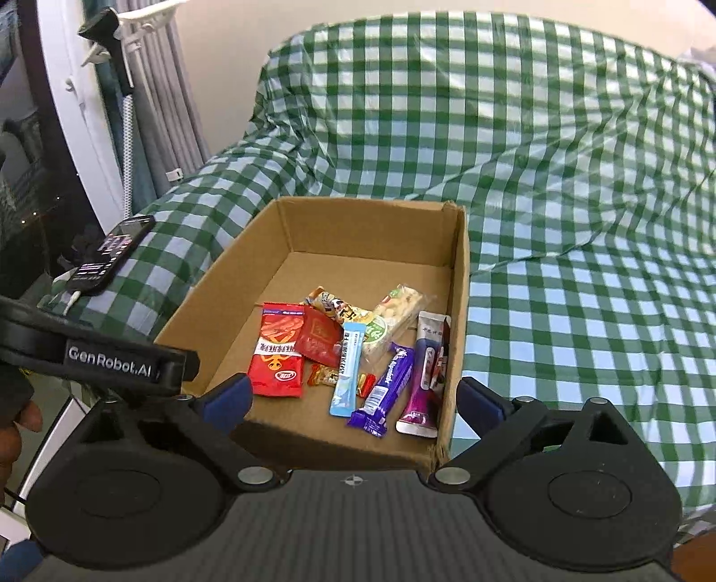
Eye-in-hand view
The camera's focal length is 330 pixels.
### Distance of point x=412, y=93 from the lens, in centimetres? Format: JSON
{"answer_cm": 58.3}

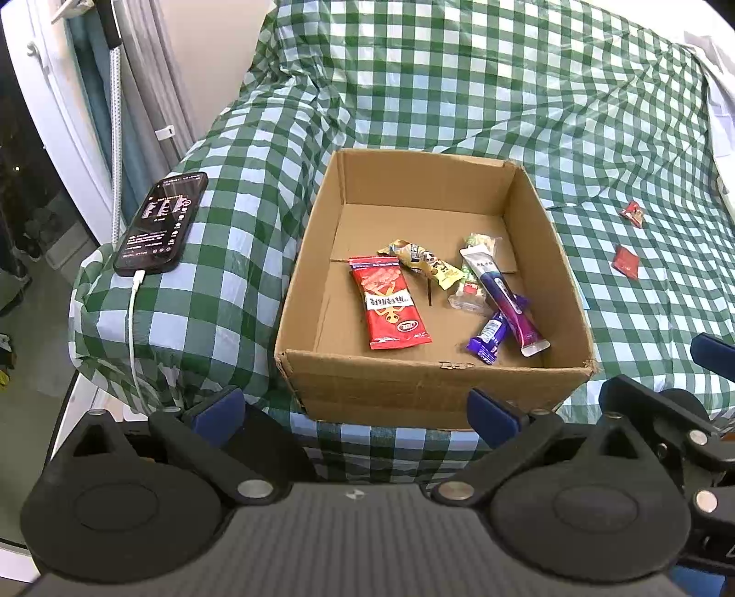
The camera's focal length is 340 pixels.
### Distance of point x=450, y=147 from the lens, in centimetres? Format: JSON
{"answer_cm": 58.6}

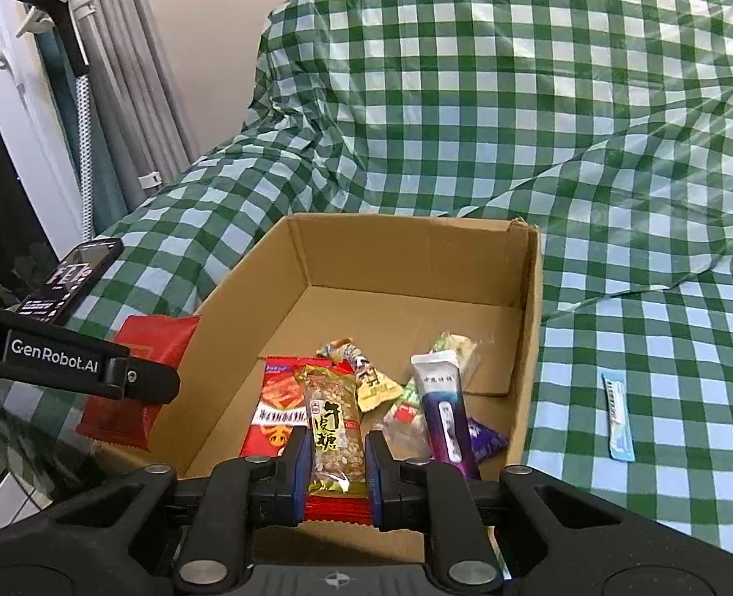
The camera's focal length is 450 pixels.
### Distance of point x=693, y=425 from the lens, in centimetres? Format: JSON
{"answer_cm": 33.0}

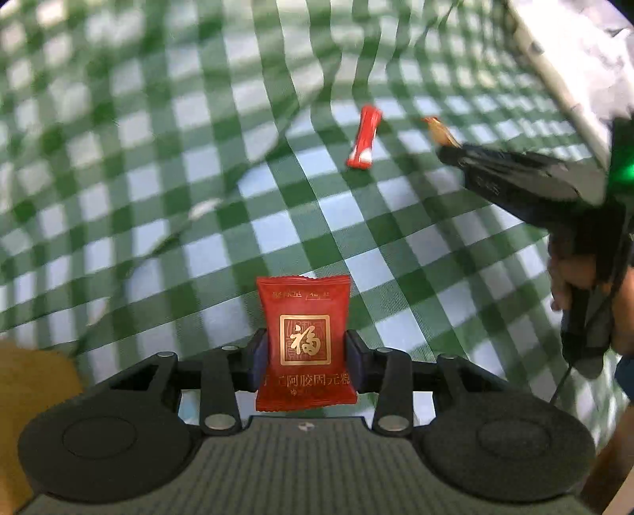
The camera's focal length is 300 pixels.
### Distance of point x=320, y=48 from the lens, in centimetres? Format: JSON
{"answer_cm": 24.9}

